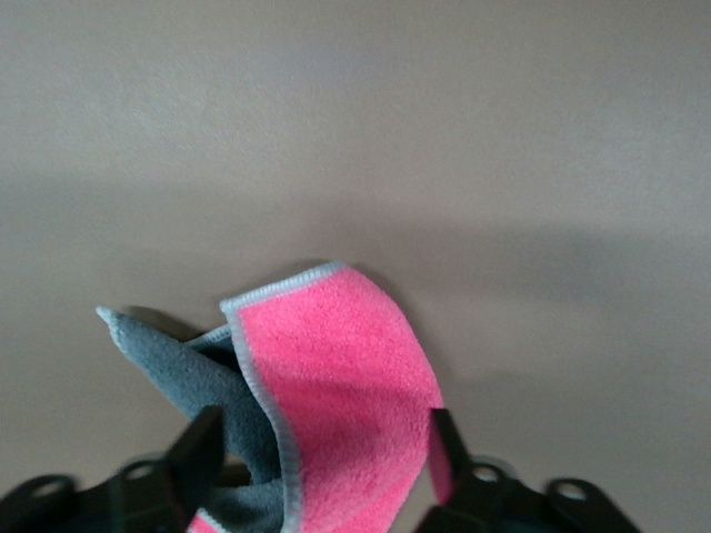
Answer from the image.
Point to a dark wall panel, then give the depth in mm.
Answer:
The camera can't see the dark wall panel from here.
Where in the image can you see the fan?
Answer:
I don't see a fan.
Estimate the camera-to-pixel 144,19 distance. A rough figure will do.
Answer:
Somewhere near 180 mm.
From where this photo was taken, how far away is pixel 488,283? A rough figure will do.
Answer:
Depth: 197 mm.
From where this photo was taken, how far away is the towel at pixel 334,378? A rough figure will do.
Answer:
Looks like 180 mm.
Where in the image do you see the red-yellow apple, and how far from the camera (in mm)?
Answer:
The camera can't see the red-yellow apple from here.
